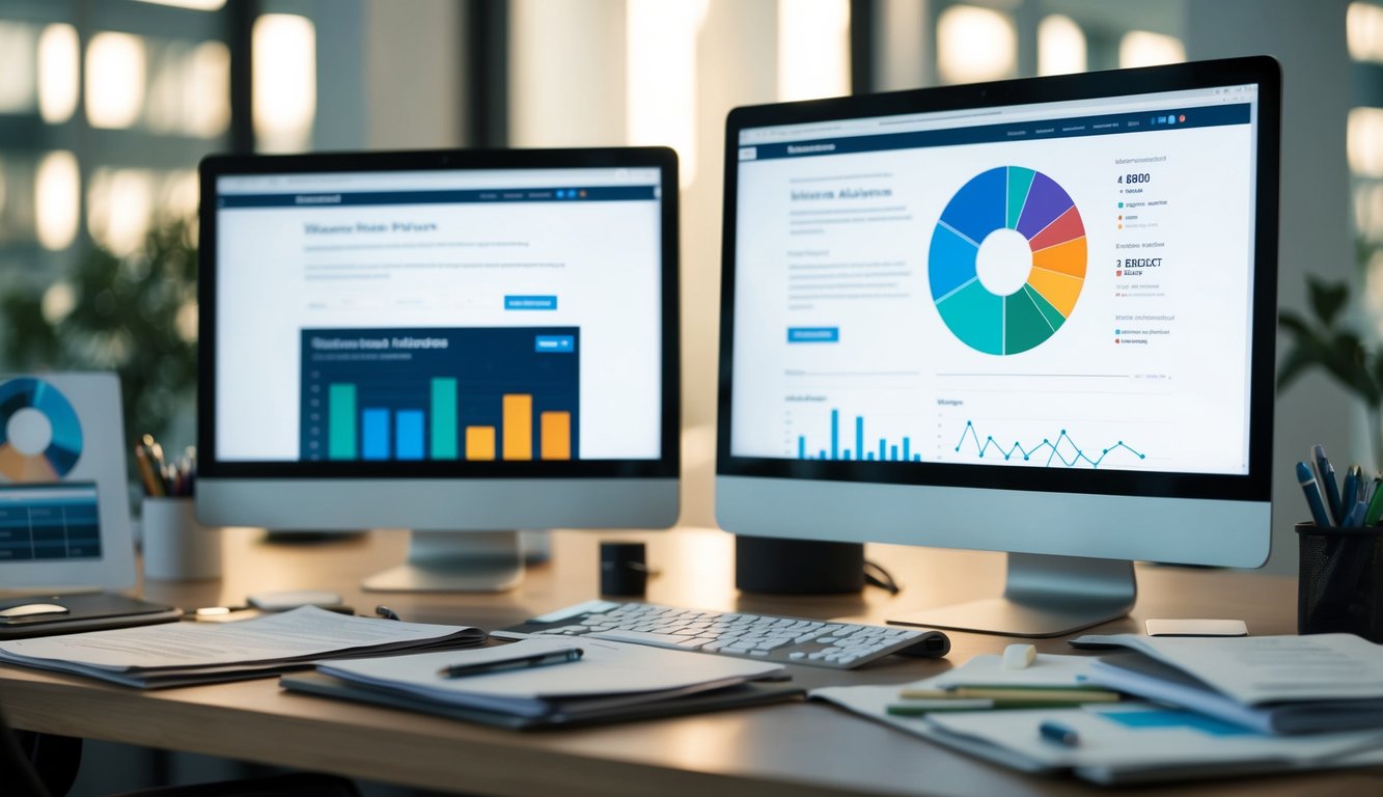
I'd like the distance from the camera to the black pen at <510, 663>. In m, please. Estimated at 1.536 m.
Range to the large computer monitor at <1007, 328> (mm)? Roughly 1815 mm from the viewpoint.
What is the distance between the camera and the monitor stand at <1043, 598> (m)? Approximately 1.900 m.
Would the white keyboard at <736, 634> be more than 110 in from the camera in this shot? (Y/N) N
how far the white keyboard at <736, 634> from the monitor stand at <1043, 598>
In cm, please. I'd say 36.7 cm.
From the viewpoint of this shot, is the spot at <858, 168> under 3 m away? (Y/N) Y
